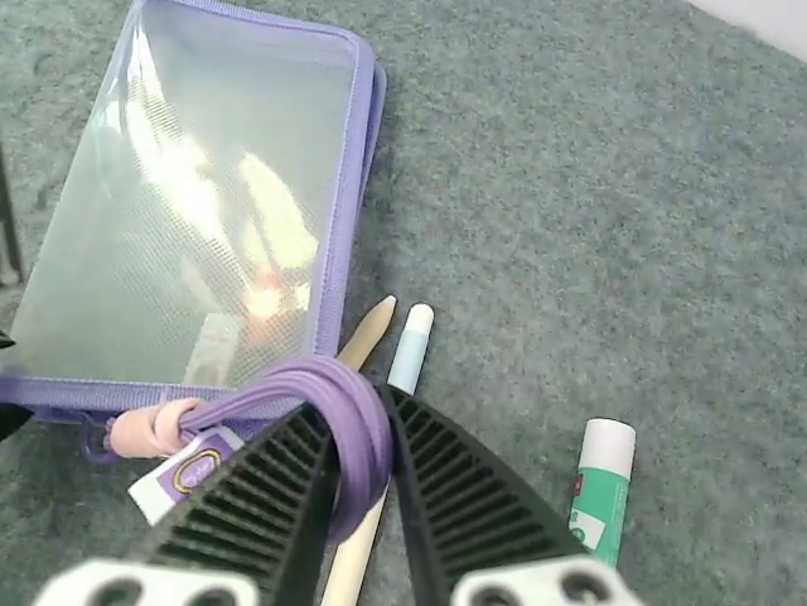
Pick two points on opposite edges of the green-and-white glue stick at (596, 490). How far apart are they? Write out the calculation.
True size: about 2.0 cm
Endpoints: (574, 487), (627, 496)
Size in the image = sqrt((627 - 574)^2 + (496 - 487)^2) = 54 px
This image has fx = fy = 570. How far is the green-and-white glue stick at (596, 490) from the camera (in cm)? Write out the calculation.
Distance = focal length * true size / size in the image = 570 * 2.0 / 54 = 21.1 cm
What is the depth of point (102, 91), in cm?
28.6
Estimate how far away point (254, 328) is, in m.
0.245
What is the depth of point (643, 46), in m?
0.350
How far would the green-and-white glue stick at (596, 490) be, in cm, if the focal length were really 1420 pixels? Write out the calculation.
Distance = focal length * true size / size in the image = 1420 * 2.0 / 54 = 52.6 cm
